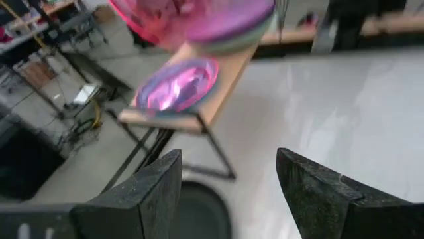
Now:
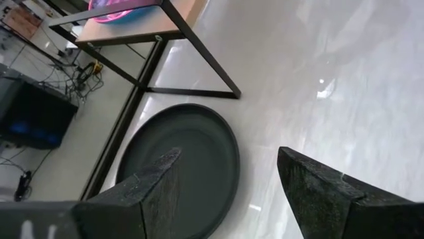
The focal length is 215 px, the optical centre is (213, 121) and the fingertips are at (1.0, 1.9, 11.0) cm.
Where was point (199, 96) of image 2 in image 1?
[198, 173]
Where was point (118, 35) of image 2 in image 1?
[153, 122]
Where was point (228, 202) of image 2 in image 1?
out of view
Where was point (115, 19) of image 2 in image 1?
[155, 112]
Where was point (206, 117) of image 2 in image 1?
[204, 194]
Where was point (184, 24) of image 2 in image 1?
[209, 126]
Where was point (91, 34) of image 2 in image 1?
[132, 118]
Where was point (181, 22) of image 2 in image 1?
[207, 125]
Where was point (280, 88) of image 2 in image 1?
[269, 174]
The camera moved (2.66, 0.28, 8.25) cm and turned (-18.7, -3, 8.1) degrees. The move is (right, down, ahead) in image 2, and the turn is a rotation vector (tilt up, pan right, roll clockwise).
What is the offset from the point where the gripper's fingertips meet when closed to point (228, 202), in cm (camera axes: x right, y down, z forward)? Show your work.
Same point in image 1: out of view, so can't triangulate
Estimated depth: about 23.7 cm
Right of the camera = (x - centre x) * depth / focal length = (228 - 213) * 23.7 / 215 = 1.7 cm
Down from the camera = (y - centre y) * depth / focal length = (202 - 121) * 23.7 / 215 = 8.9 cm
From the fingertips = (right, down, depth) - fingertips = (1.7, 8.9, 23.7) - (1.0, 1.9, 11.0) = (0.7, 7.0, 12.7) cm
Between the fingers? no
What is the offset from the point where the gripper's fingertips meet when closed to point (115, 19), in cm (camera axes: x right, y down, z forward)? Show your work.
Same point in image 1: (155, 112)
Lens distortion: small
Corrected for the turn = (155, 112) rotated by (18.7, 3, -8.1) degrees = (158, 47)
Shift in x = 158 - 115 = 43 px
Pixels from centre = 158 - 213 = -55 px
Depth = (focal length * move right - pixels from centre * move ahead) / shift = (215 * 2.66 - (-55) * 8.25) / 43 = (571.9 - (-453.75)) / 43 = 1025.65 / 43 = 23.9 cm
Right of the camera: about -11.1 cm
Down from the camera: about -11.5 cm
From the fingertips = (right, down, depth) - fingertips = (-11.1, -11.5, 23.9) - (1.0, 1.9, 11.0) = (-12.1, -13.4, 12.9) cm
Between the fingers? no
